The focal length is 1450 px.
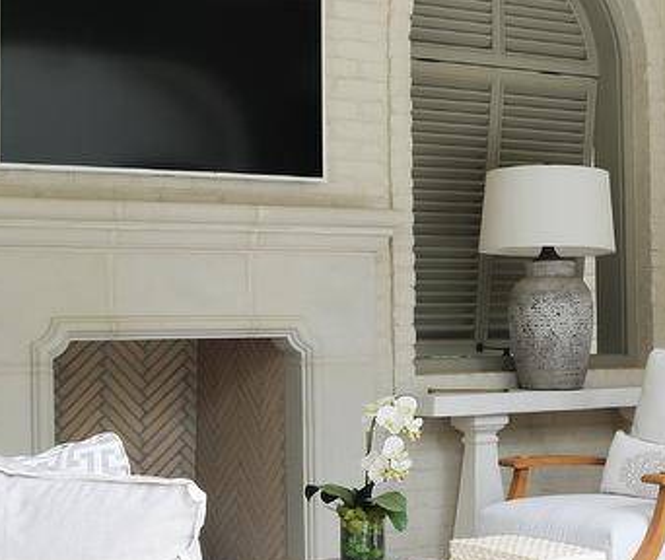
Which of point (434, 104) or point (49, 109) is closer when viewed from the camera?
point (49, 109)

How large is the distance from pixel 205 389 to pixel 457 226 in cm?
130

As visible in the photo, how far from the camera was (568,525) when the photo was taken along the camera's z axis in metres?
4.55

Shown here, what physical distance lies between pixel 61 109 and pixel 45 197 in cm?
32

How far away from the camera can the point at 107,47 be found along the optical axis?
5227mm

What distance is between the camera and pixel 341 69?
572 centimetres

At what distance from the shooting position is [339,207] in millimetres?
5642

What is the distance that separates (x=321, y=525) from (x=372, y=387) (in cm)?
57

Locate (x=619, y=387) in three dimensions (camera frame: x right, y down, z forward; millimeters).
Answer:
(1221, 461, 6194)

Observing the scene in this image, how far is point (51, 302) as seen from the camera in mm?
4857

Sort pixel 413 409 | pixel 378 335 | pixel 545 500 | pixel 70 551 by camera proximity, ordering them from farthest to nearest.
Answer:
pixel 378 335 → pixel 545 500 → pixel 413 409 → pixel 70 551

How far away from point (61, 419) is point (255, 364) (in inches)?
32.2

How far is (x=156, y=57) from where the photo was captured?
5.32 metres

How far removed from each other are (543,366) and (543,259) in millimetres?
433

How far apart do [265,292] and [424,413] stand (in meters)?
0.84

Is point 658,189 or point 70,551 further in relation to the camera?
point 658,189

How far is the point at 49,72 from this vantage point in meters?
5.10

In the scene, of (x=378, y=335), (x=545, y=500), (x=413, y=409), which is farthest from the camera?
(x=378, y=335)

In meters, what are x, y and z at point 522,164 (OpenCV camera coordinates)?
(0.85, -0.52, 6.51)

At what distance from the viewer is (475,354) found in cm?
628

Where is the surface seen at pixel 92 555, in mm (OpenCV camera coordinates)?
(-326, 374, 1954)

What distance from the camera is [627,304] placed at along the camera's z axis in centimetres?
658

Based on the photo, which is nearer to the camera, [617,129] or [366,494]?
[366,494]
